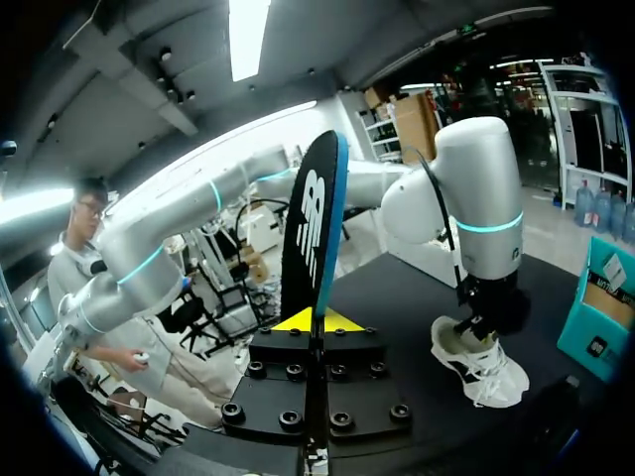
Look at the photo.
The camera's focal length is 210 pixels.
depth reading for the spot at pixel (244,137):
408 centimetres
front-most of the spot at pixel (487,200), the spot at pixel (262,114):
the spot at pixel (487,200)
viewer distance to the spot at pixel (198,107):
329 centimetres
